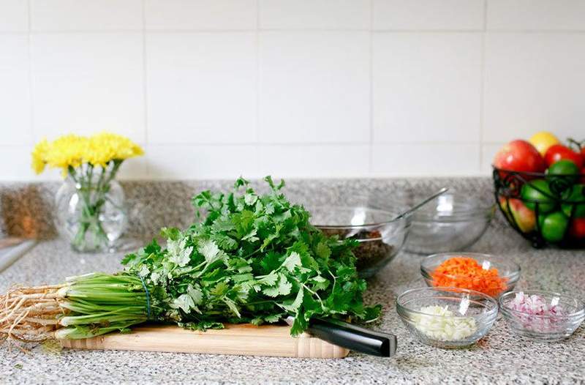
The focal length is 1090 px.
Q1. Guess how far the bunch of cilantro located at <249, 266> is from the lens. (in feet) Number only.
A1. 3.7

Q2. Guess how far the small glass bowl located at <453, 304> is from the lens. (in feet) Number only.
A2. 3.9

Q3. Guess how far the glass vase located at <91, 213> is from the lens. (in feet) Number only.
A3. 4.7

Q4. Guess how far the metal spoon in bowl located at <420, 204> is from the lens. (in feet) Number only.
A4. 4.4

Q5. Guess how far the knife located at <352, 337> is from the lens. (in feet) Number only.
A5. 3.4

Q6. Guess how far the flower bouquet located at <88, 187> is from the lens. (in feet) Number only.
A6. 4.7

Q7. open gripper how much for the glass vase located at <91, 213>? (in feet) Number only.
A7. 0.3

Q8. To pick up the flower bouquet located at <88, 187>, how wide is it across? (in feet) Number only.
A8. 0.5

